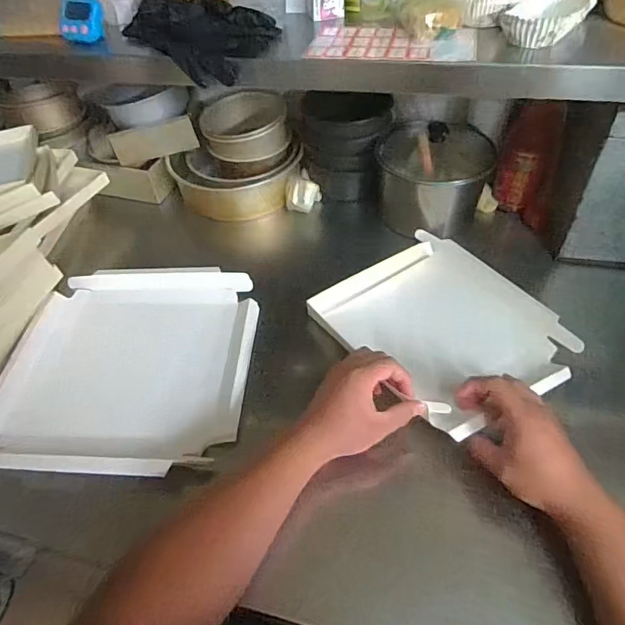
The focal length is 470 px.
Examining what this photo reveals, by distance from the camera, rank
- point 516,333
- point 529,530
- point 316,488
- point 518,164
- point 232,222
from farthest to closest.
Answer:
point 232,222
point 518,164
point 516,333
point 316,488
point 529,530

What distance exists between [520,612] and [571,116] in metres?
0.652

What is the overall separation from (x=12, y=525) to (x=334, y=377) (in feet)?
3.622

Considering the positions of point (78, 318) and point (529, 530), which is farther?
point (78, 318)

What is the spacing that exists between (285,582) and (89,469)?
244mm

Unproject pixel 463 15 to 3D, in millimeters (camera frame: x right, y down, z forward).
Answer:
(192, -381, 573)

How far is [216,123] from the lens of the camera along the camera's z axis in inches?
33.16

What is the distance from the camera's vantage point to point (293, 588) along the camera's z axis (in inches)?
20.08

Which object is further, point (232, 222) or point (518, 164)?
point (232, 222)

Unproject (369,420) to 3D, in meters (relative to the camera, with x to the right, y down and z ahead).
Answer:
(0.059, 0.110, 0.512)

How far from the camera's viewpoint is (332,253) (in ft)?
3.036

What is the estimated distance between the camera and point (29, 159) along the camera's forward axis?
820mm

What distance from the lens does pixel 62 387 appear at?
2.080 feet

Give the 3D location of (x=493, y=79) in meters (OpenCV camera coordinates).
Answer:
(0.291, -0.380, 0.736)

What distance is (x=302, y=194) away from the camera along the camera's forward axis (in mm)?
817

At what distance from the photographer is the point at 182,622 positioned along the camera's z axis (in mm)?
429

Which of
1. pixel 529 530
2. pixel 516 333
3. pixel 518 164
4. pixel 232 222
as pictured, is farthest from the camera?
pixel 232 222

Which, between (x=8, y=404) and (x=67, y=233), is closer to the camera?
(x=8, y=404)

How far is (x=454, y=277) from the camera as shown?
2.370 feet

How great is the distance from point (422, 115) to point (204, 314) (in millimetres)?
522

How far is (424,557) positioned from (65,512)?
112.4cm

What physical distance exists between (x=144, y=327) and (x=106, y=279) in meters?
0.148

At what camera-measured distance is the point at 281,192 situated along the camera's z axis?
0.850 meters
